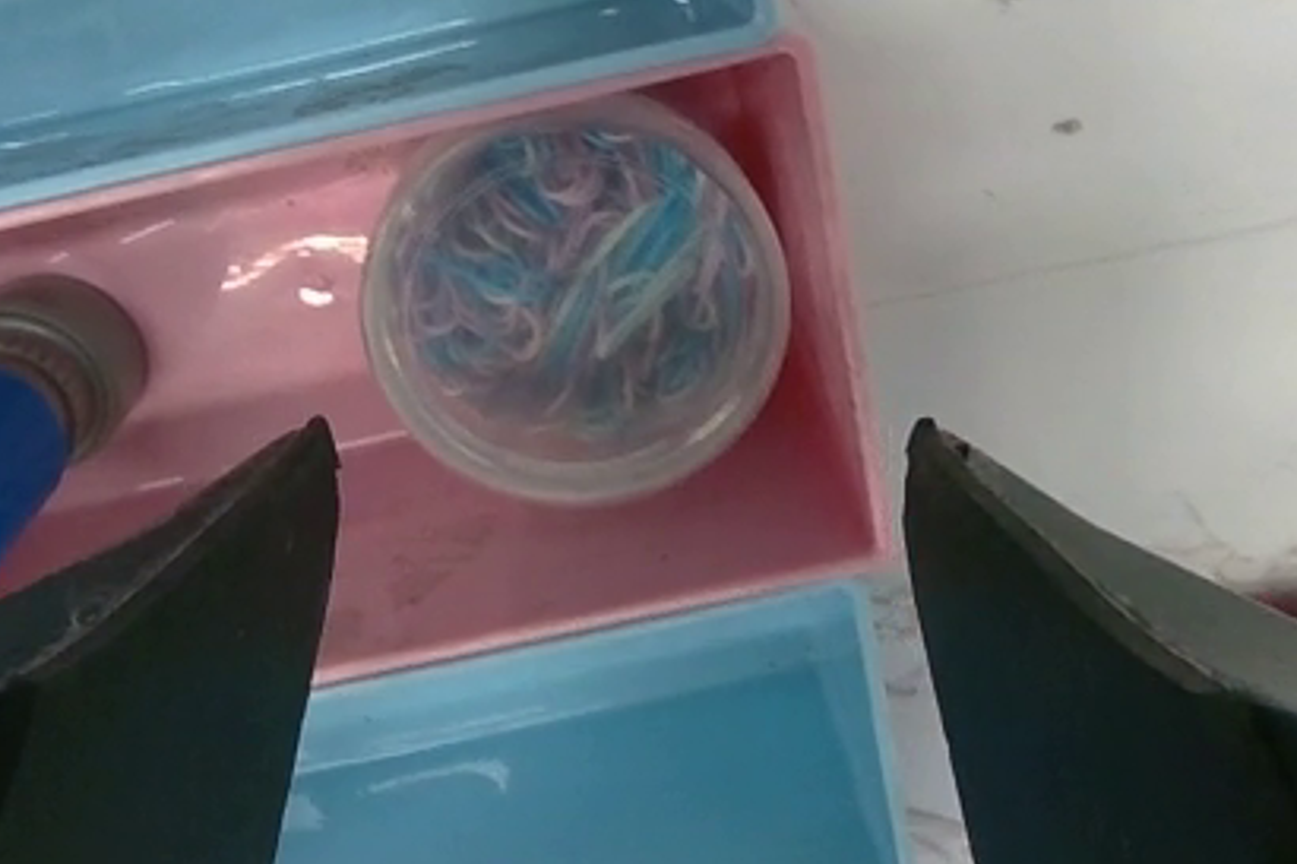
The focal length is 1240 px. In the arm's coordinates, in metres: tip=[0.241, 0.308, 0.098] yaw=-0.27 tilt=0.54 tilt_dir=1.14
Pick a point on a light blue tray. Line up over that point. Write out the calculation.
Light blue tray: at (608, 824)
Spot straight below the gripper: (593, 345)
Error right in the picture ≈ 0.003 m
Error up in the picture ≈ -0.104 m
Picture right, in the arm's axes = (cos(yaw), sin(yaw)) = (cos(-0.27), sin(-0.27)) = (0.964, -0.267)
Picture up, in the arm's axes = (-sin(yaw), cos(yaw)) = (0.267, 0.964)
Move = error right · picture right + error up · picture up = 0.003 · (0.964, -0.267) + (-0.104) · (0.267, 0.964) = (-0.025, -0.101) m
Goal = tip + move = (0.241, 0.308) + (-0.025, -0.101) = (0.216, 0.207) m
Distance to move = √((-0.025)² + (-0.101)²) = 0.104 m
Lined up before moving (within 0.02 m)? 0.104 ≥ 0.02, so no
